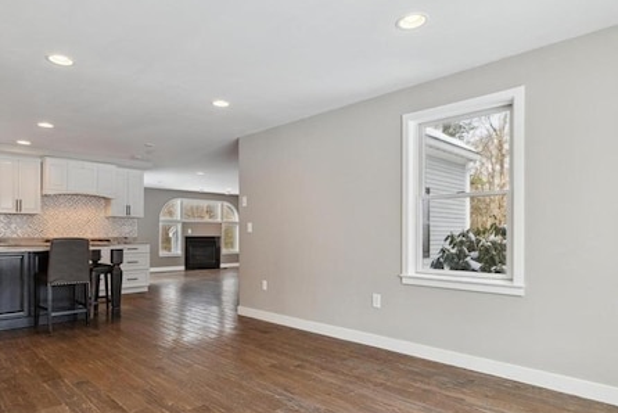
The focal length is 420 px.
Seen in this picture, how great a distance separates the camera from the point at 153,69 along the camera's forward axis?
11.3ft

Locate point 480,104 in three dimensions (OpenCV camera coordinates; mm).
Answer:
(1338, -792, 3433)

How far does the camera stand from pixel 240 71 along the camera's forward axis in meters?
3.49

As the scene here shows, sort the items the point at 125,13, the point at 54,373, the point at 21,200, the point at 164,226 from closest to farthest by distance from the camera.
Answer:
the point at 125,13 → the point at 54,373 → the point at 21,200 → the point at 164,226

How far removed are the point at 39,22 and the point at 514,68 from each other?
3284 mm

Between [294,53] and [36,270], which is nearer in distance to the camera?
[294,53]

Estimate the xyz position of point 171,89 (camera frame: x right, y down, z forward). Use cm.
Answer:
(-129, -108, 390)

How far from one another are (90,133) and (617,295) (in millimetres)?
5887

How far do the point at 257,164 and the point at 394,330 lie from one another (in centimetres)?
276

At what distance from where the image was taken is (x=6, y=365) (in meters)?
3.23

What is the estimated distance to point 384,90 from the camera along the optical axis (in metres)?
3.99

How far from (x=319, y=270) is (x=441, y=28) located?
105 inches

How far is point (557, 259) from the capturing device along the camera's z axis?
2990 mm

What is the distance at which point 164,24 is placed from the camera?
2708 millimetres

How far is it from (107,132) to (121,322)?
2.50m

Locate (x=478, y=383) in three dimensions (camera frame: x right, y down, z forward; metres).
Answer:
(1.24, 1.30, 3.05)

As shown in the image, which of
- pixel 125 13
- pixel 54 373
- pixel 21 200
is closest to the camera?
pixel 125 13

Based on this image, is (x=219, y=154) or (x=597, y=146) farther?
(x=219, y=154)

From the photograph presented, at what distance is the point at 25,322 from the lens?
4583mm

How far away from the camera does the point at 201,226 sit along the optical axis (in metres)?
12.5

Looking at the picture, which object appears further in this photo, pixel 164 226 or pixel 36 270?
pixel 164 226

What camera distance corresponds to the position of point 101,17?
2604 mm

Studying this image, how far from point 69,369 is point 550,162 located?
3.94 m
